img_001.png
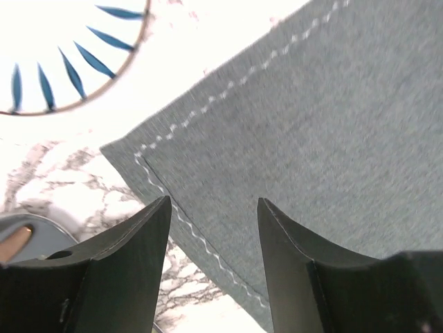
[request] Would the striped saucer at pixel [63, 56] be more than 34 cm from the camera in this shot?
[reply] Nope
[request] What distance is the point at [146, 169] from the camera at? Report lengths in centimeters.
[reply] 25.2
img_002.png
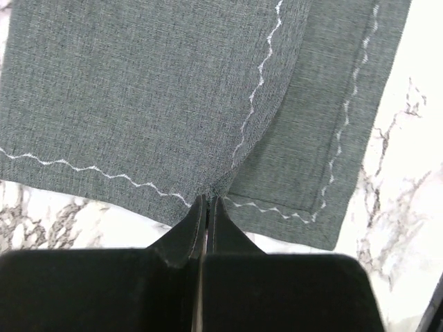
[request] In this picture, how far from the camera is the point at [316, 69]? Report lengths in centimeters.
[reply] 19.9
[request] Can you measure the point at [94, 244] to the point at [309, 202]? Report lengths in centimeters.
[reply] 17.8
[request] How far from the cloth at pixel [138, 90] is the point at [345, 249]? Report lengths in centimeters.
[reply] 20.4
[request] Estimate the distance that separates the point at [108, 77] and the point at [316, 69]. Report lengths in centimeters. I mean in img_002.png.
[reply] 15.8
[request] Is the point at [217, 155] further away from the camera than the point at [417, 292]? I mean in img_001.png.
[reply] Yep
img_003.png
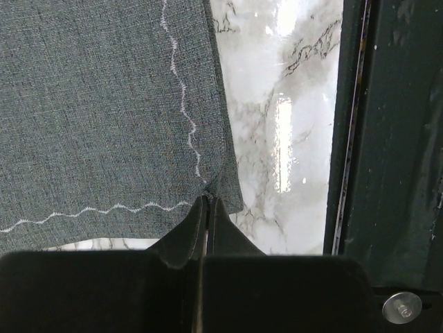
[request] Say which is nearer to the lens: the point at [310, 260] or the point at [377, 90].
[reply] point at [310, 260]
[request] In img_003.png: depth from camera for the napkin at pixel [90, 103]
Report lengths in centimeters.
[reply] 16.5
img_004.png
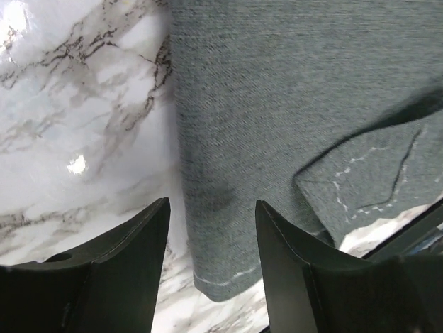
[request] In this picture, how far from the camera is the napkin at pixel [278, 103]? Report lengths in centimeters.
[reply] 15.6
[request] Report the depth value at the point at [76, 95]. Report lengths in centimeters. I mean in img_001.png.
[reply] 22.4
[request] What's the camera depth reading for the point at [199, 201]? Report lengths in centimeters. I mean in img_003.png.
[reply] 13.5
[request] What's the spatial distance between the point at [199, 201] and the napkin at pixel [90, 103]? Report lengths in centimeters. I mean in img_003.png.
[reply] 9.5
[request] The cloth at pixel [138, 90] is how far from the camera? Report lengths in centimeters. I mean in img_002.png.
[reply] 20.9
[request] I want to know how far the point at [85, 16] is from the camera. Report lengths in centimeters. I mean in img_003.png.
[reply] 15.2
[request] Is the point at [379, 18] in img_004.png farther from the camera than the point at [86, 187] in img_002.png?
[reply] Nope
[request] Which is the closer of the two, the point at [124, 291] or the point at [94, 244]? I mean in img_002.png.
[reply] point at [124, 291]
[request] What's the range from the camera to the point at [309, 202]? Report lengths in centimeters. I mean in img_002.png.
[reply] 20.9
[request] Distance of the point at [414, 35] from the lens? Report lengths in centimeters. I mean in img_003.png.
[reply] 15.9
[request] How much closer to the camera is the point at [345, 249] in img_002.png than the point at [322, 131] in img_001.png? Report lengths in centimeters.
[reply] 5.1
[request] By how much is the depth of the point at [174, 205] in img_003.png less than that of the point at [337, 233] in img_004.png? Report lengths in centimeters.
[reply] 4.5
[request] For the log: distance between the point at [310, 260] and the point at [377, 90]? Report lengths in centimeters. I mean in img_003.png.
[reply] 17.1
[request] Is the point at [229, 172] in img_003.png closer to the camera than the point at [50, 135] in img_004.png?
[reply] Nope
